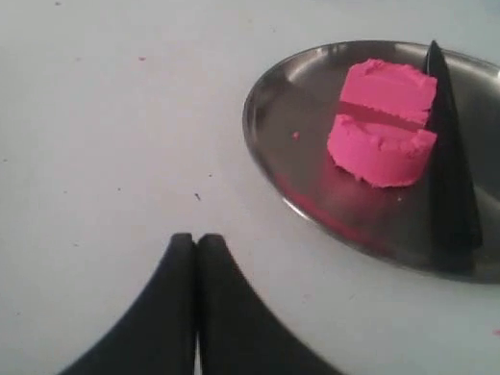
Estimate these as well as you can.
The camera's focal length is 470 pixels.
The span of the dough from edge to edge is 1.7 inches.
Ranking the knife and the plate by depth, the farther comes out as the plate.
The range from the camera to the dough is 12.4 inches.
